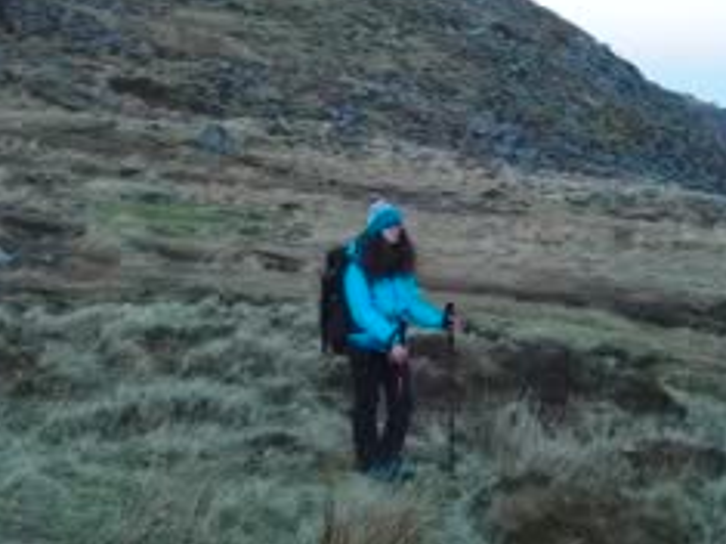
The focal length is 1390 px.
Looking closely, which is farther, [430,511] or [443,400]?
[443,400]

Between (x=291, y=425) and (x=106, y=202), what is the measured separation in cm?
2215

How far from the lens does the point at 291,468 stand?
1058cm

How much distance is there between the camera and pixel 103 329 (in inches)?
652

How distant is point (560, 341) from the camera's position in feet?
65.2

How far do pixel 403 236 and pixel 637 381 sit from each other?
6.54 meters

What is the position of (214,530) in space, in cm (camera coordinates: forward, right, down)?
(838, -88, 153)

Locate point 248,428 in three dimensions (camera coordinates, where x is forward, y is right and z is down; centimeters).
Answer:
(1204, -97, 133)

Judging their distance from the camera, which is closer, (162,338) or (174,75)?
(162,338)

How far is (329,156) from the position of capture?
179 ft

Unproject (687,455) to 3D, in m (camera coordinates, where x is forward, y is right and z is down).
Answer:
(11.59, 2.71, 1.53)

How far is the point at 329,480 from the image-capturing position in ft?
32.7

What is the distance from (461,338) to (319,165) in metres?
32.6

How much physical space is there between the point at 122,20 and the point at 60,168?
40718mm

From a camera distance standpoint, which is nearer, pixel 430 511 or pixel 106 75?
pixel 430 511

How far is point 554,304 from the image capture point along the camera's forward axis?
26228 mm

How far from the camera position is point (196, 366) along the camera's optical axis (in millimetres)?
14957

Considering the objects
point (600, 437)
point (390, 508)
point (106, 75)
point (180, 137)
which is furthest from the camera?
point (106, 75)

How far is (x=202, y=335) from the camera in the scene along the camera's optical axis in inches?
666

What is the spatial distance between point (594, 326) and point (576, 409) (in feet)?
32.0

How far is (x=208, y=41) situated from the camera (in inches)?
3071

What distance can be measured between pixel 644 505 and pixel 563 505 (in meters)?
0.75

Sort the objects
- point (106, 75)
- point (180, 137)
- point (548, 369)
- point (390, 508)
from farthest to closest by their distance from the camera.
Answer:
point (106, 75), point (180, 137), point (548, 369), point (390, 508)
